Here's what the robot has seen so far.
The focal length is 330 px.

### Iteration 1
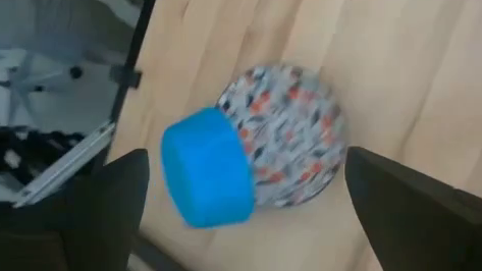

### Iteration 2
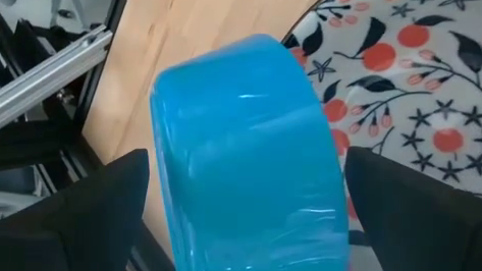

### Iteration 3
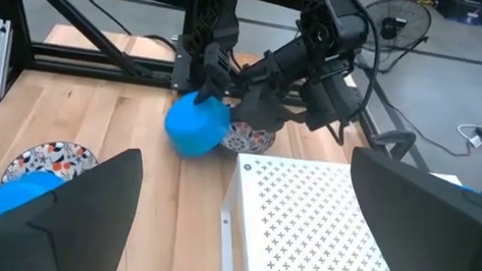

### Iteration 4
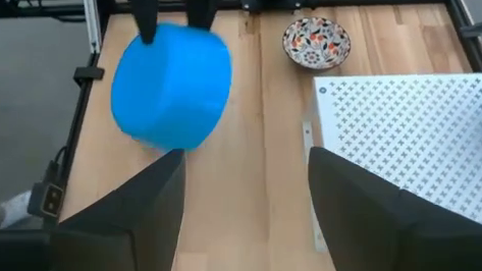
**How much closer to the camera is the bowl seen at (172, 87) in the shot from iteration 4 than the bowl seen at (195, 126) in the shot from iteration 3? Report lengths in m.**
0.296

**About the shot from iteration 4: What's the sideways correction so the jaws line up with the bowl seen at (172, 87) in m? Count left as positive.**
0.043

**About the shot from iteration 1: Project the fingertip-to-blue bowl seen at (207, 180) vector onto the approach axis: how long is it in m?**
0.136

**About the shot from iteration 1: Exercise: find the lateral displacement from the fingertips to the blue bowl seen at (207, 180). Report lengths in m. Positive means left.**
0.019

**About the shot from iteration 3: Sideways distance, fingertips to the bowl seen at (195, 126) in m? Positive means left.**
0.046

